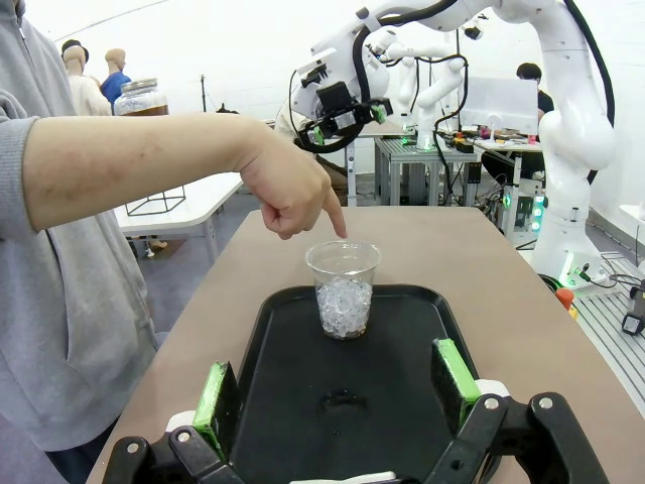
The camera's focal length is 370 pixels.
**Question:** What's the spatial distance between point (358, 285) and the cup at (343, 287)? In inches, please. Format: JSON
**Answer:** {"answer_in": 0.7}

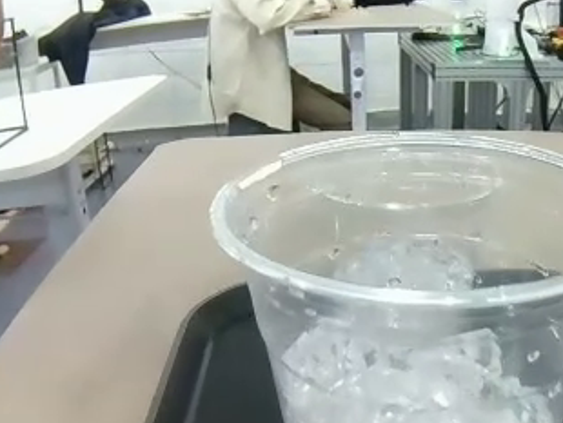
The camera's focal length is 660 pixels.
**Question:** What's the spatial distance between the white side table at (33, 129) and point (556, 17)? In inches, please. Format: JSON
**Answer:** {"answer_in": 91.6}

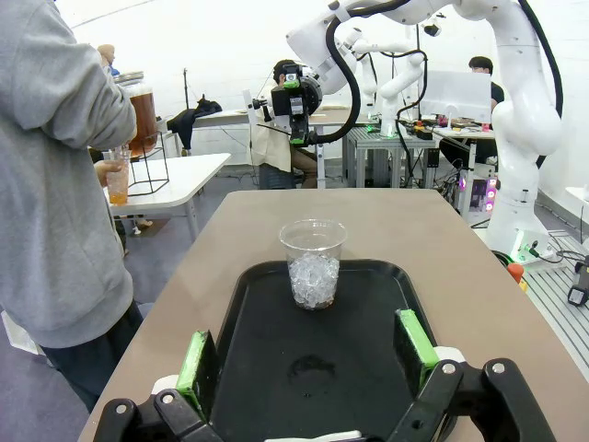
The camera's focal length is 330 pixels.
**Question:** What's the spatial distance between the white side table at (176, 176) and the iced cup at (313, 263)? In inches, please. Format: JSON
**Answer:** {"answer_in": 32.6}

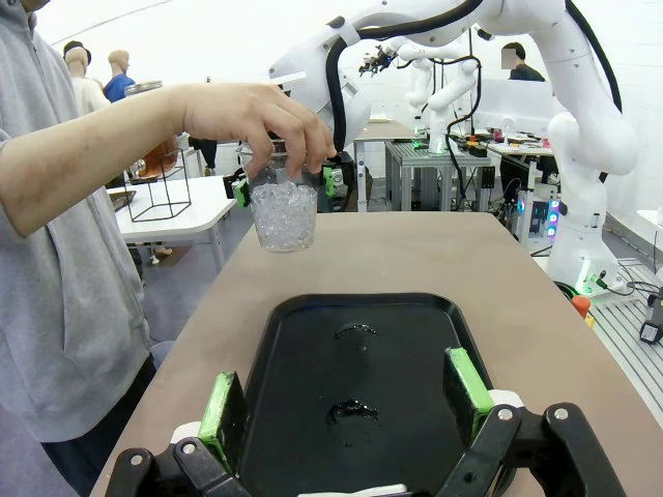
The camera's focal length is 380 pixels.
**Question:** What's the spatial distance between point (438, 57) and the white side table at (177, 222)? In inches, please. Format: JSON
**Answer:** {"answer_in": 74.8}

